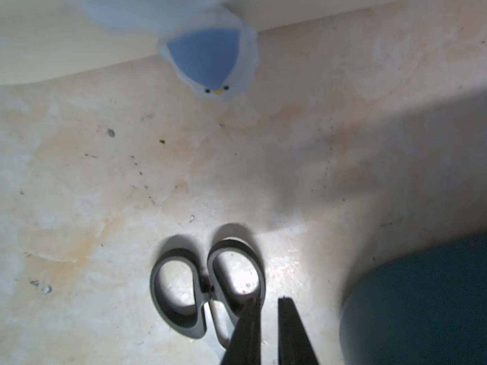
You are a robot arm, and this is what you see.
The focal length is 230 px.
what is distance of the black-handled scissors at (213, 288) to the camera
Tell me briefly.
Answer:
The distance between the lens and the black-handled scissors at (213, 288) is 5.0 in.
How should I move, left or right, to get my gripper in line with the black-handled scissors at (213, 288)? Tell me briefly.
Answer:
Relative to the end effector, the black-handled scissors at (213, 288) falls on the left.
